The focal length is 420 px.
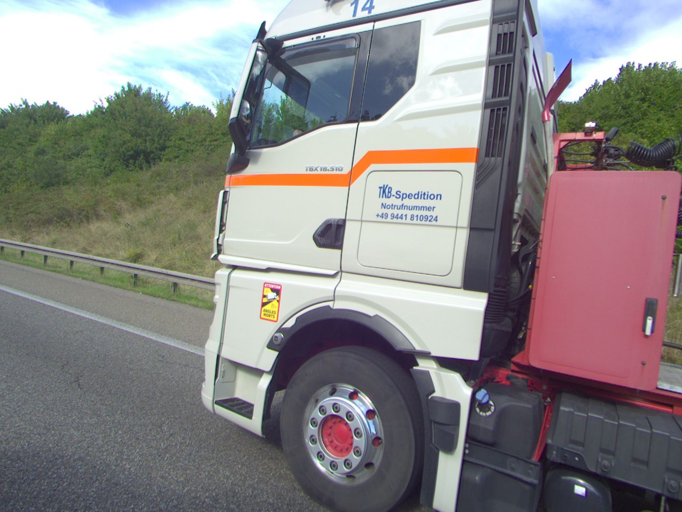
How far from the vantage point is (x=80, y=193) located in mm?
29996

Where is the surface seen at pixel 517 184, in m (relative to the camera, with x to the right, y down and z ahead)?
(0.90, -0.35, 2.13)

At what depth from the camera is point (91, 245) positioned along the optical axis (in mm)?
21562

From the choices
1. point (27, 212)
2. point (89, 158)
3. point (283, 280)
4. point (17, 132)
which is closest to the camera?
point (283, 280)

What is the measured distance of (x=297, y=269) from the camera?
9.25ft

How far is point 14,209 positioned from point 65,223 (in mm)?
7345

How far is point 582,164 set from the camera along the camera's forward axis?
92.9 inches

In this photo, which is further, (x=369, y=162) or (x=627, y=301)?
(x=369, y=162)

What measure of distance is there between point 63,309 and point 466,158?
28.4 feet

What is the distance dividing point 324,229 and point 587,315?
5.18 feet

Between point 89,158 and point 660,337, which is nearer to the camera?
point 660,337

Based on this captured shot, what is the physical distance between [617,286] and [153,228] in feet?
76.3

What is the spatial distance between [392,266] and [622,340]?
124 cm

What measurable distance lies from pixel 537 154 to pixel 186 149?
36.1 metres

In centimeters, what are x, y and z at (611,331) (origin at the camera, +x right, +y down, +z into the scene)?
(140, 37, 213)

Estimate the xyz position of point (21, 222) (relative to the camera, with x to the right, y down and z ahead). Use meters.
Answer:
(-19.39, -1.97, 26.03)

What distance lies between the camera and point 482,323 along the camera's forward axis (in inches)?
84.9

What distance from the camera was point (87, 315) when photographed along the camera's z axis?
25.9 ft

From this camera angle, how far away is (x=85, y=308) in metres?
8.55

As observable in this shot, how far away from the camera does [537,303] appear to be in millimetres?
2516

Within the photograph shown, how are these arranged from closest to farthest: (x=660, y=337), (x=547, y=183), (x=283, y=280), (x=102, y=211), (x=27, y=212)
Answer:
(x=660, y=337) < (x=547, y=183) < (x=283, y=280) < (x=102, y=211) < (x=27, y=212)

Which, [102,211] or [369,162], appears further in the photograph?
[102,211]

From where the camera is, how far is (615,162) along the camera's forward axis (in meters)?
2.89
